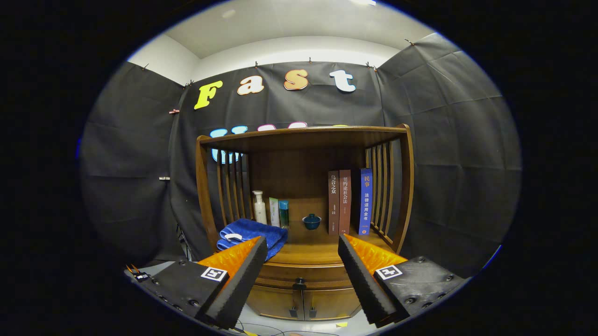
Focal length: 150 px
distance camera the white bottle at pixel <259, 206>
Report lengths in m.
around 0.586 m
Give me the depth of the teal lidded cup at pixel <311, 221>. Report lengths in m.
around 0.559 m
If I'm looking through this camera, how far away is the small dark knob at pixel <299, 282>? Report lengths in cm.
around 31.6 cm
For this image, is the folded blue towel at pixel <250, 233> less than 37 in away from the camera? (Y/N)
Y
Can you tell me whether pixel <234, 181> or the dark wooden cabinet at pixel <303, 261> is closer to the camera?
the dark wooden cabinet at pixel <303, 261>
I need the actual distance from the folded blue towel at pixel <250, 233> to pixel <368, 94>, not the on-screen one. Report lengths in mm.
around 1308 mm
